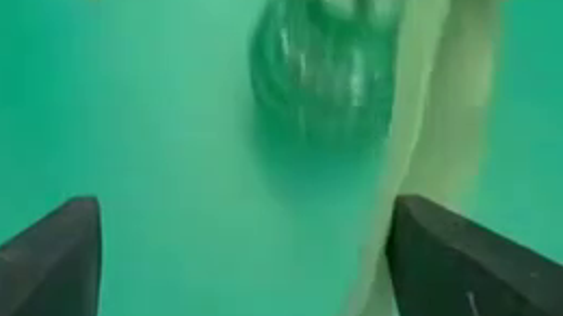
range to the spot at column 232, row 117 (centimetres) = 34
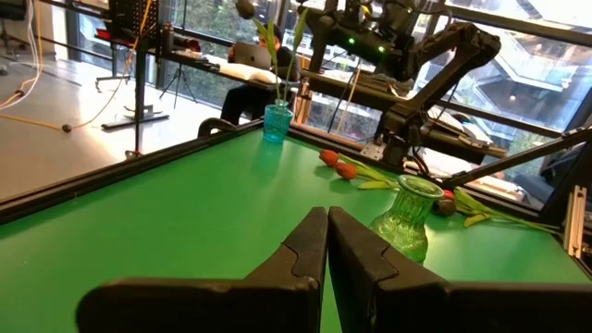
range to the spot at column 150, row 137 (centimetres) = 294
